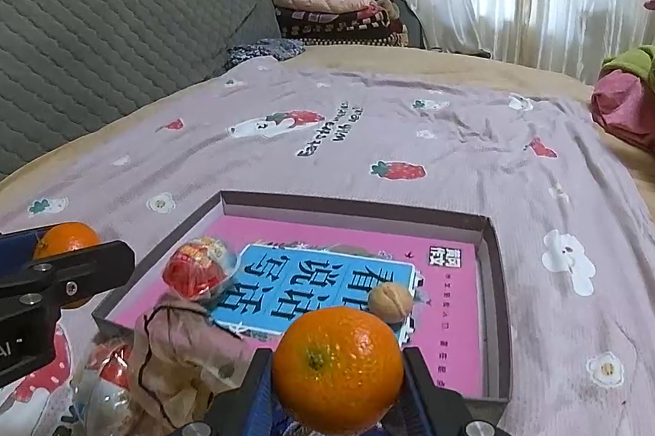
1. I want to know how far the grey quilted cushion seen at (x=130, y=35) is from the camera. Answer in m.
It's about 0.822 meters away.
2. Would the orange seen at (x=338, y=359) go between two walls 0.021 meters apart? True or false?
False
